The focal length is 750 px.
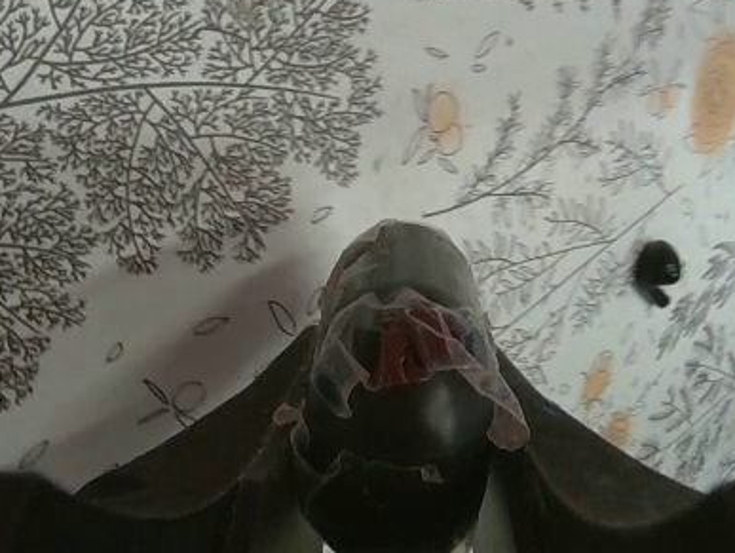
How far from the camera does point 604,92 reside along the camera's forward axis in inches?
8.72

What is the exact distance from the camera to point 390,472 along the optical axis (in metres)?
0.087

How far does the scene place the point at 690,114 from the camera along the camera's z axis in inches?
10.33

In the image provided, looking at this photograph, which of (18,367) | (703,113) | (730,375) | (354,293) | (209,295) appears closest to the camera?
(354,293)

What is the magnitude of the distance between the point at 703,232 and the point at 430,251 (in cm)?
22.2

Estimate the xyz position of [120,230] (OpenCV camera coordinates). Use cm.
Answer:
(-4.3, -0.8, 13.1)

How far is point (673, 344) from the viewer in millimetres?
303

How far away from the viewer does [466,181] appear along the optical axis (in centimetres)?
18.9

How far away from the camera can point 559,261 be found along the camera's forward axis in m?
0.228

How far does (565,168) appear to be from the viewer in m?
0.217

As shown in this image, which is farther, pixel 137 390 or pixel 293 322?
pixel 293 322

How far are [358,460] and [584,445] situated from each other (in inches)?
1.05

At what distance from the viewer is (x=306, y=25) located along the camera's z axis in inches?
5.71

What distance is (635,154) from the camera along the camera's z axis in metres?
0.243

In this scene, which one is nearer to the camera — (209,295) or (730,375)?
(209,295)

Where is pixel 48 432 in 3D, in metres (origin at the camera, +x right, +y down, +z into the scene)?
(-0.055, 0.027, 0.132)

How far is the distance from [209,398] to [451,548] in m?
0.075

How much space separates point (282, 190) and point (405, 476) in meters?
0.079

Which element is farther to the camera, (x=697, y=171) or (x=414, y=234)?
(x=697, y=171)

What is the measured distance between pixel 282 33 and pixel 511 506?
0.342ft

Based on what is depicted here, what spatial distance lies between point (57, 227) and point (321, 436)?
2.46 inches

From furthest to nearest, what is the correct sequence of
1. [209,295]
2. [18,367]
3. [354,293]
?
1. [209,295]
2. [18,367]
3. [354,293]

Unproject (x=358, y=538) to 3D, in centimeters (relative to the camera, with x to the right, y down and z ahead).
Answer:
(-0.1, 3.1, 8.9)
